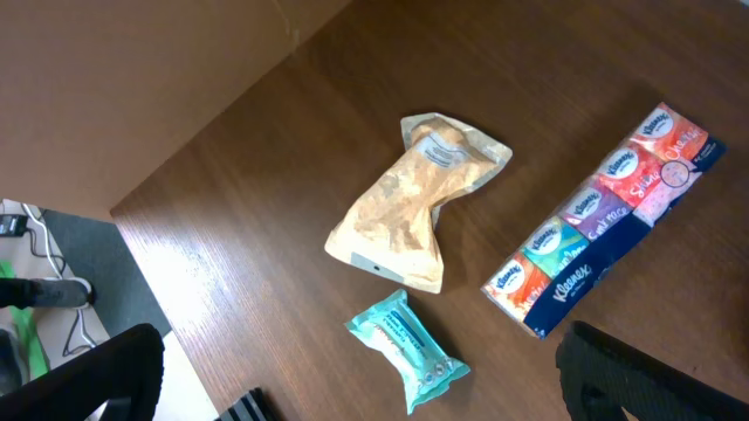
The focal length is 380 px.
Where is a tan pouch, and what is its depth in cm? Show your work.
Pixel: (380, 240)
Endpoints: (378, 273), (459, 122)
Apparent size = sqrt((459 - 378)**2 + (273 - 122)**2) = 171 px
Actual size ~ 21.4 cm
Distance from the camera = focal length * actual size / apparent size = 380 * 21.4 / 171 = 47.6 cm
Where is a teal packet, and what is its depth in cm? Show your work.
Pixel: (386, 326)
Endpoints: (376, 303), (440, 394)
Apparent size = sqrt((440 - 376)**2 + (394 - 303)**2) = 111 px
Actual size ~ 11.4 cm
Distance from the camera = focal length * actual size / apparent size = 380 * 11.4 / 111 = 39.0 cm
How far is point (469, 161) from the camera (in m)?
0.45
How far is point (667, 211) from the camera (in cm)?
37.3
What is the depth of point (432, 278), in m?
0.43
